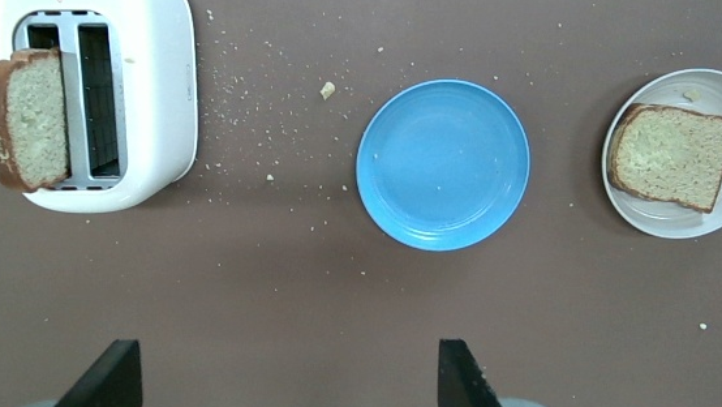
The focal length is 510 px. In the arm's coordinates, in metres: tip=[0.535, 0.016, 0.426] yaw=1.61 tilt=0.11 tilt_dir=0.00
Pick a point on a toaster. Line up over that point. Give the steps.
Toaster: pixel (117, 20)
Where the gripper would land: (316, 138)
Gap right in the picture ≈ -0.155 m
Gap up in the picture ≈ 0.126 m
Picture right, in the arm's axes = (cos(yaw), sin(yaw)) = (cos(1.61), sin(1.61)) = (-0.039, 0.999)
Picture up, in the arm's axes = (-sin(yaw), cos(yaw)) = (-0.999, -0.039)
Move = gap right * picture right + gap up * picture up = -0.155 * (-0.039, 0.999) + 0.126 * (-0.999, -0.039) = (-0.120, -0.160) m
Goal = tip + move = (0.535, 0.016) + (-0.120, -0.160) = (0.415, -0.144) m
Length of the move = sqrt((-0.120)^2 + (-0.160)^2) = 0.200 m
Lined up before moving (within 0.02 m)? 0.200 >= 0.02, so no
